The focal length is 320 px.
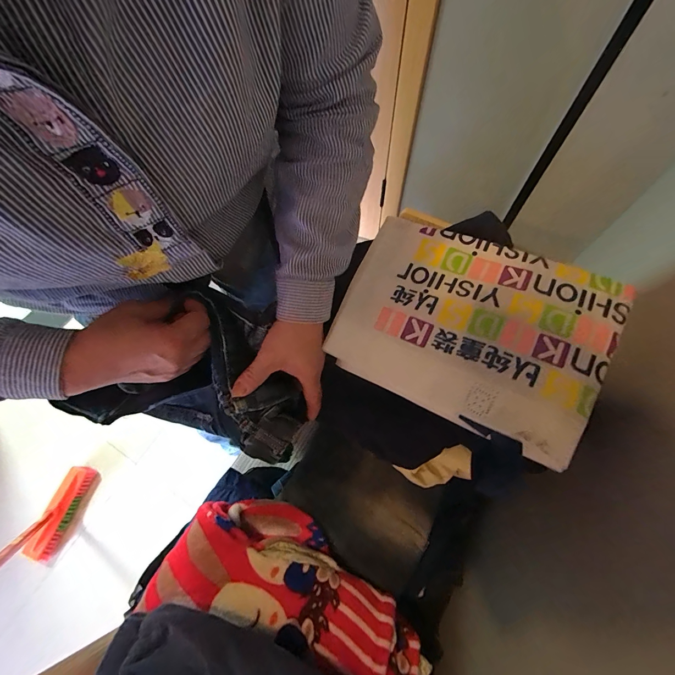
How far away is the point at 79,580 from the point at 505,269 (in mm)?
1227

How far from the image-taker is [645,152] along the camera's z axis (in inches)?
20.17

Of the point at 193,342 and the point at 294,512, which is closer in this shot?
the point at 193,342

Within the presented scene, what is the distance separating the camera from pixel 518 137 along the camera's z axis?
674 millimetres

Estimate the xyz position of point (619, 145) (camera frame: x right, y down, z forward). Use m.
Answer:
(0.499, -0.340, 0.565)

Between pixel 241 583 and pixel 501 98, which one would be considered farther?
pixel 501 98

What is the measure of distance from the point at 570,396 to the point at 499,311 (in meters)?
0.095

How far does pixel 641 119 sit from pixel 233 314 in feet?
2.254

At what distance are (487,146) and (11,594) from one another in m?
1.647

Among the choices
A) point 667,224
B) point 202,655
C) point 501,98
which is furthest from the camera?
point 501,98

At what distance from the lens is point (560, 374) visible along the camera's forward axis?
283mm

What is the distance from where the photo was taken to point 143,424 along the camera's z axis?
1045 millimetres

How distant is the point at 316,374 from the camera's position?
338mm

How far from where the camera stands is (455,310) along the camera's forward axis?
1.061 ft

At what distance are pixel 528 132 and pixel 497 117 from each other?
0.114m

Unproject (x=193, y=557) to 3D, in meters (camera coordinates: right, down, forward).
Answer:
(-0.164, 0.251, 0.365)

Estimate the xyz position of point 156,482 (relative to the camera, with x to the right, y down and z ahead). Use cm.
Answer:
(-55.6, 44.8, 98.4)

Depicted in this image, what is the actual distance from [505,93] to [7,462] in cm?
174.5

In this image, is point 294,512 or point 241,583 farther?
point 294,512

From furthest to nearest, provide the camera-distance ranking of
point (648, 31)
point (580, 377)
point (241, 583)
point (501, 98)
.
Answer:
point (501, 98) > point (648, 31) > point (241, 583) > point (580, 377)

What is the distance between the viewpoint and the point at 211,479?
1.011 meters

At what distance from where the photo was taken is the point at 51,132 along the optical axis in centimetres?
14.6

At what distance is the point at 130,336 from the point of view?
268mm
